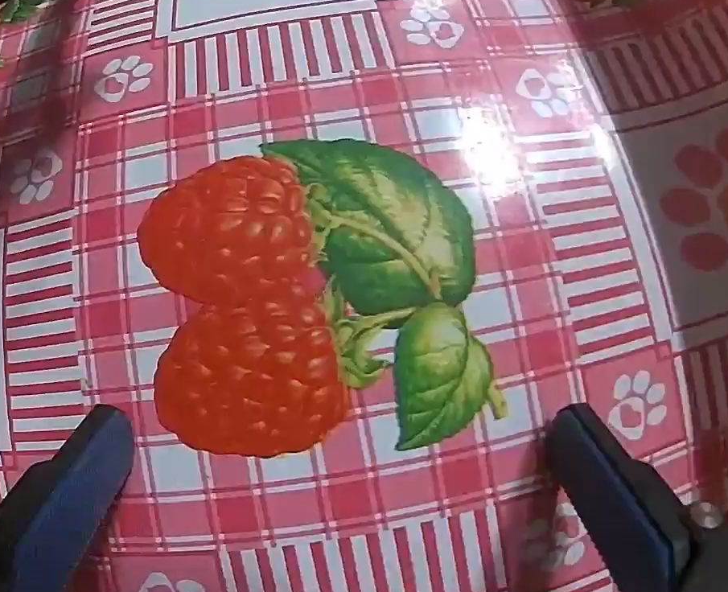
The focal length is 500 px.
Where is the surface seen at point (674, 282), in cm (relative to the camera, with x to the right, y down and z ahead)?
(9.8, -0.3, 13.5)

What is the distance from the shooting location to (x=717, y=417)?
0.124m

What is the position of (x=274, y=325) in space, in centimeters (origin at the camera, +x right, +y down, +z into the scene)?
(-2.3, 0.8, 12.9)

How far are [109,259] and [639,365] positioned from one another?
0.159 metres

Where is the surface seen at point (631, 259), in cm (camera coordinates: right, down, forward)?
(8.3, -1.0, 13.7)

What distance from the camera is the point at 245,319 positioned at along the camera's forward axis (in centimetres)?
12.9

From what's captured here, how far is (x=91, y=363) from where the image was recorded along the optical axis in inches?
4.85

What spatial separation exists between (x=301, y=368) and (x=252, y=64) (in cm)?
9.8

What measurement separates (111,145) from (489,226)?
11.9 cm

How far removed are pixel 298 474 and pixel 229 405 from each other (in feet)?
0.083

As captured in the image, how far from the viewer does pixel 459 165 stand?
0.464ft

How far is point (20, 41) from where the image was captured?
0.483 feet

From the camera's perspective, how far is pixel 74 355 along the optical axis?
12.3 centimetres

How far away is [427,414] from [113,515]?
9.1 cm

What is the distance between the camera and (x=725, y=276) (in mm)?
127

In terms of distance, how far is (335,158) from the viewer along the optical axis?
0.140 meters

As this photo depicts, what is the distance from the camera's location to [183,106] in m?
0.142

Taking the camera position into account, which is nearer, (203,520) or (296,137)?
(203,520)

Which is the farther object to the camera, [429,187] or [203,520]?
[429,187]

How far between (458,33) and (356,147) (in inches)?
2.38

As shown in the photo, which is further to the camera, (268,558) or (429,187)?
(429,187)
